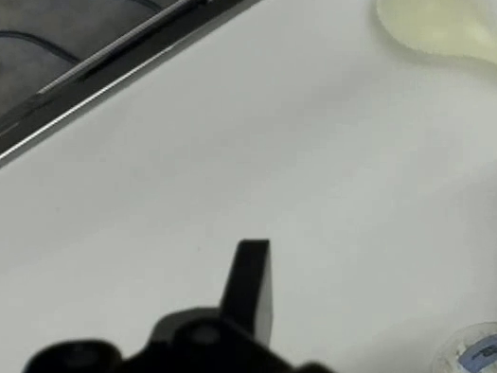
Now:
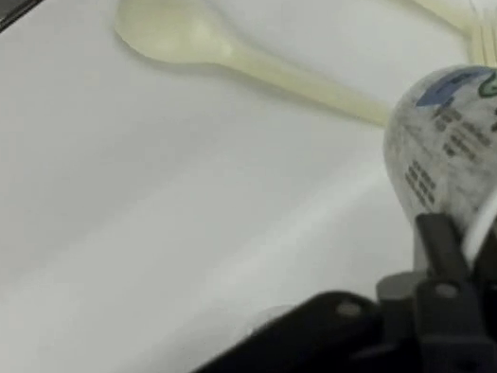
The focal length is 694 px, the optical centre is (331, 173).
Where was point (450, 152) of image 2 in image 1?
moved
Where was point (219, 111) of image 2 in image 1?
[465, 109]
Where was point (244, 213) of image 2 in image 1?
[471, 220]
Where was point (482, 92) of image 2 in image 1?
moved
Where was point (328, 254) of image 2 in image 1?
out of view
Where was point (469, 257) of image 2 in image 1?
on the gripper
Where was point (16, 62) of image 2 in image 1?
[264, 41]
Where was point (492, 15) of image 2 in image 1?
out of view
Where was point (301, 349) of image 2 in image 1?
on the gripper
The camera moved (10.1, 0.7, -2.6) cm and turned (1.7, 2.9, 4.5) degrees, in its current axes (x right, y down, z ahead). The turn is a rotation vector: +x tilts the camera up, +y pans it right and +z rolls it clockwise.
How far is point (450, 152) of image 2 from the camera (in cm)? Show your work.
In image 1: it moved, so can't triangulate
Depth ~ 17.9 cm
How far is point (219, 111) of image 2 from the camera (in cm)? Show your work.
In image 1: (465, 109)
Lens distortion: small
With the camera's turn undone = (465, 109) rotated by (-1.7, -2.9, -4.5) degrees = (424, 121)
Disparity in x = 424 - 219 = 205 px
Pixels from centre = 424 - 331 = 93 px
Depth = (focal length * move right - pixels from centre * move ahead) / disparity = (694 * 10.1 - 93 * (-2.6)) / 205 = (7009.4 - (-241.8)) / 205 = 7251.2 / 205 = 35.4 cm
